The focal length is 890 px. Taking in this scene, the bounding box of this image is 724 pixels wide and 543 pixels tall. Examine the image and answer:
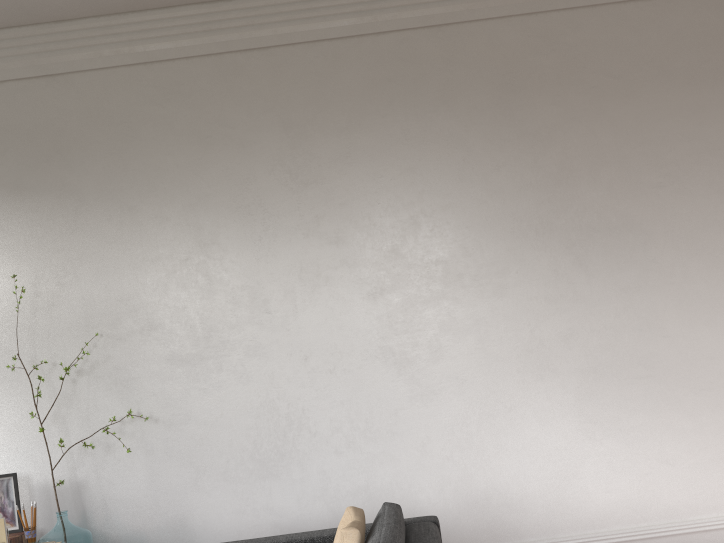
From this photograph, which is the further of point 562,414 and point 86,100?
point 86,100

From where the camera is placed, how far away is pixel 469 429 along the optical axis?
5.66 meters

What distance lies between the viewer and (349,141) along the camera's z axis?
5892mm

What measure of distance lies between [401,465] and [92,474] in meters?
2.00

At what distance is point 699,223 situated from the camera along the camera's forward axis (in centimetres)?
572

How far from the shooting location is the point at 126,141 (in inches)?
235

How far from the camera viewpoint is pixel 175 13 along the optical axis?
19.7 ft

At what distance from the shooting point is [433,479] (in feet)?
18.5

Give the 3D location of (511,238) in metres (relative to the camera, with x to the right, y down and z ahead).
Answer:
(0.98, -0.21, 5.77)

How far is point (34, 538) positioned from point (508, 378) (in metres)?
2.94

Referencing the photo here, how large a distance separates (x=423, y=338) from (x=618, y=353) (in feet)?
4.17

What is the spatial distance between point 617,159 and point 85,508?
163 inches

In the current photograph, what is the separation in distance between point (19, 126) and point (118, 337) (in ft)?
5.03

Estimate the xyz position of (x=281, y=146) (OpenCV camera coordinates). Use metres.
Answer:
(-0.52, -0.81, 5.91)

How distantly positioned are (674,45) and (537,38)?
2.96ft

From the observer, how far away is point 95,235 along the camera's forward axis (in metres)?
5.91

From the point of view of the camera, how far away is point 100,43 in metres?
6.02

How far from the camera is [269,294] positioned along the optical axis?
5.82 m

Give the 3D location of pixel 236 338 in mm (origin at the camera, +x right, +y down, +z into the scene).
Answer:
(-813, 438, 5794)
